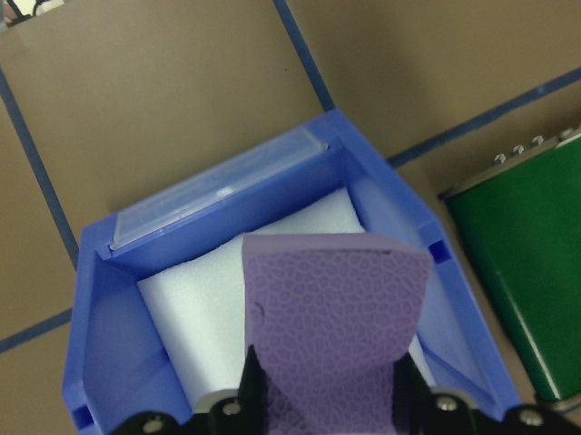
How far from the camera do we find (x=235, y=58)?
34.4 centimetres

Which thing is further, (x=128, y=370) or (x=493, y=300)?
(x=493, y=300)

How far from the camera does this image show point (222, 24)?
1.133 feet

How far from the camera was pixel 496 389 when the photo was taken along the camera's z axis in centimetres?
20.6

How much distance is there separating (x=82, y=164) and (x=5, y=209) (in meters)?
0.073

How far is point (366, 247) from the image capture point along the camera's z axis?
0.135m

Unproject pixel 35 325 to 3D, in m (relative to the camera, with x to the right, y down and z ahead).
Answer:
(-0.209, 0.088, 0.339)

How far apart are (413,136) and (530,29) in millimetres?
131

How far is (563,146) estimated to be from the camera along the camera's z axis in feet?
0.893

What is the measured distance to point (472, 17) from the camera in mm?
344

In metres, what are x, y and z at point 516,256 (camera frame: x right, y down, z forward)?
(0.143, 0.025, 0.270)

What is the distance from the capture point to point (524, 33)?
34.3cm

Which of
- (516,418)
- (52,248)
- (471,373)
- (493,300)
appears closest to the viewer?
(516,418)

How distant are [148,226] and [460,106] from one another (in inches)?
10.21

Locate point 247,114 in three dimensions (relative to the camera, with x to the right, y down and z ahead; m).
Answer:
(-0.038, -0.085, 0.343)

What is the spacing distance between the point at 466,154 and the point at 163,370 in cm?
28.4

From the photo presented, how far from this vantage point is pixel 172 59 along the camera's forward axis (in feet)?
1.131

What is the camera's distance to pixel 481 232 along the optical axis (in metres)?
0.272

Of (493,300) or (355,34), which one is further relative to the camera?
(355,34)

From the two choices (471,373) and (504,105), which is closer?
(471,373)

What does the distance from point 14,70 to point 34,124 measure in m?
0.049

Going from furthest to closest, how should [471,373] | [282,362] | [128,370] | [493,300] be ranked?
[493,300] > [128,370] > [471,373] > [282,362]

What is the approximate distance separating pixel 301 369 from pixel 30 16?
0.375 meters
